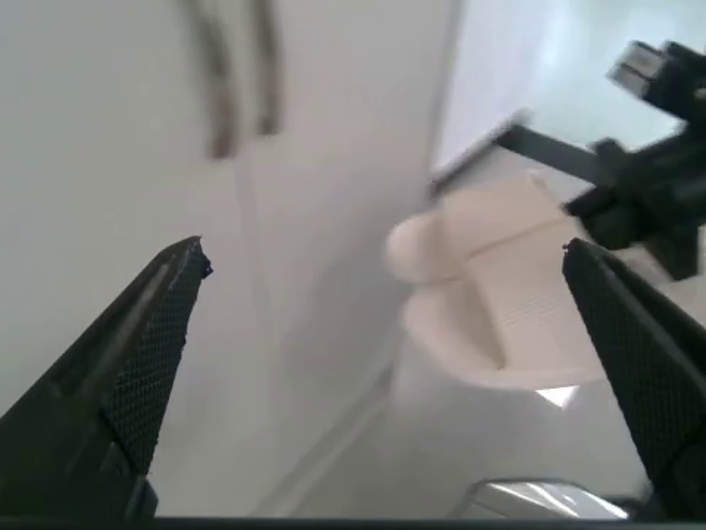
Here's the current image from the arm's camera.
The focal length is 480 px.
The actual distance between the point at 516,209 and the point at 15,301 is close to 33cm.
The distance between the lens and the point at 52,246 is 29cm.
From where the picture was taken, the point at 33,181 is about 27cm away.
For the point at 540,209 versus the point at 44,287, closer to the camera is the point at 44,287.
